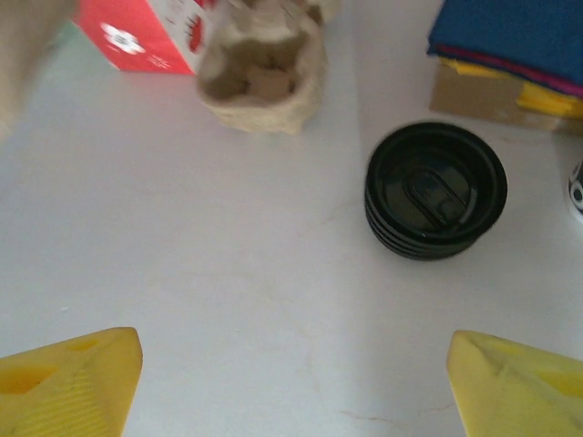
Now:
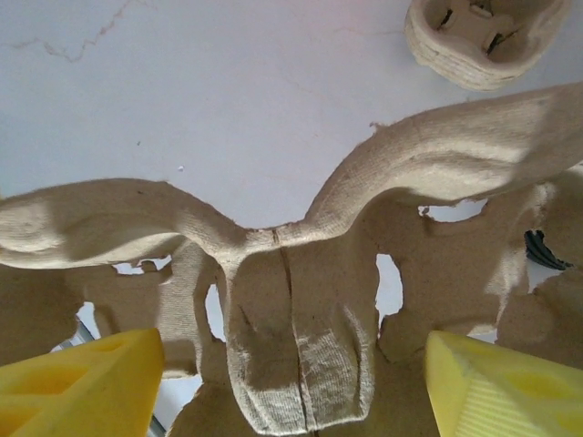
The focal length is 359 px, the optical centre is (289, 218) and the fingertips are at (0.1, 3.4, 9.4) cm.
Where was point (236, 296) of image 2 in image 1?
out of view
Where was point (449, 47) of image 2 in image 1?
[232, 107]
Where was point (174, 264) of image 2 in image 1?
out of view
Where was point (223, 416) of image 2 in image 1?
out of view
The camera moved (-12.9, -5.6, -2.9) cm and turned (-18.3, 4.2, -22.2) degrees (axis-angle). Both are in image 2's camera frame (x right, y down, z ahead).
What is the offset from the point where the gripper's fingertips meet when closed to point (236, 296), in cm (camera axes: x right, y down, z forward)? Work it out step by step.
Match in image 1: out of view, so can't triangulate
Depth ≈ 9.1 cm
Right of the camera = (x - centre x) * depth / focal length = (236 - 289) * 9.1 / 359 = -1.3 cm
Down from the camera = (y - centre y) * depth / focal length = (296 - 218) * 9.1 / 359 = 2.0 cm
Offset = (right, down, depth) - fingertips = (-1.3, 2.0, 9.1) - (0.1, 3.4, 9.4) = (-1.4, -1.4, -0.3) cm
Would closing now pinch that exact spot? maybe
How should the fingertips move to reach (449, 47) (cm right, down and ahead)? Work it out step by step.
Match in image 1: (232, 107)
Lens distortion: small
With the camera's turn undone = (232, 107) rotated by (18.3, -4.2, 22.2) degrees = (273, -60)
Parallax in x = 273 - 449 = -176 px
Pixels from centre = 273 - 289 = -16 px
Depth = (focal length * move right - pixels from centre * move ahead) / parallax = (359 * (-12.9) - (-16) * (-2.9)) / (-176) = (-4631.1 - 46.4) / (-176) = -4677.5 / (-176) = 26.6 cm
Right of the camera ≈ 12.0 cm
Down from the camera ≈ -12.8 cm
Offset = (right, down, depth) - fingertips = (12.0, -12.8, 26.6) - (0.1, 3.4, 9.4) = (11.9, -16.2, 17.2) cm
Would closing now pinch that exact spot? no
